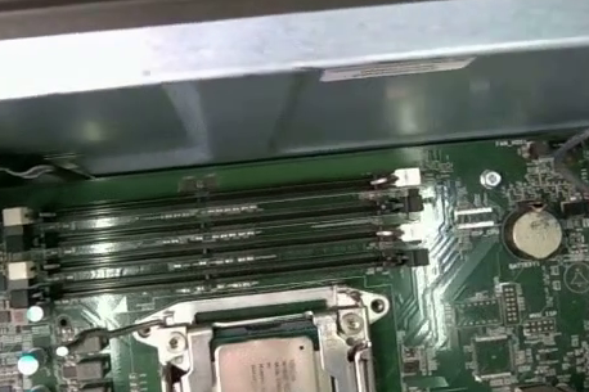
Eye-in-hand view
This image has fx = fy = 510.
cpu cover (x, y) = [180, 377]
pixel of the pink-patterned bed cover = No pink-patterned bed cover in this image
true width of the coin battery = 2 centimetres
